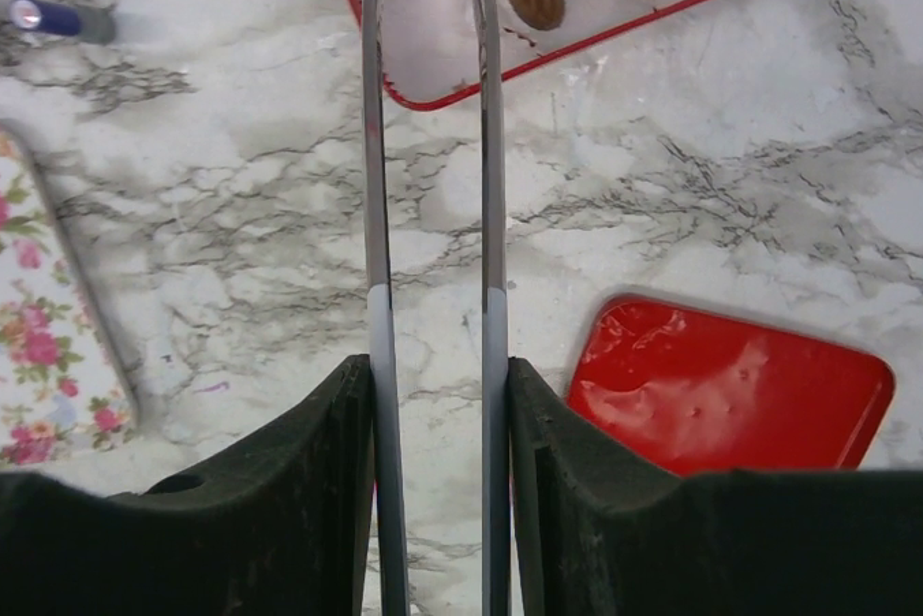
Input: Along the approach vector, what's the offset from the TCP to the pink floral tray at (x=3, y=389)?
(1) 21.5 centimetres (2) 11.9 centimetres
Output: 2
Input: In the direction the gripper is pointing, how far off is the small bottle?
(1) 20.6 centimetres (2) 34.7 centimetres
Output: 1
Input: How far left or right of the fingertips is the small bottle?
(1) 18.4 centimetres to the left (2) 18.4 centimetres to the right
Output: 1
Input: Sideways adjustment for the pink floral tray?
(1) 30.0 centimetres to the left (2) 30.0 centimetres to the right
Output: 1
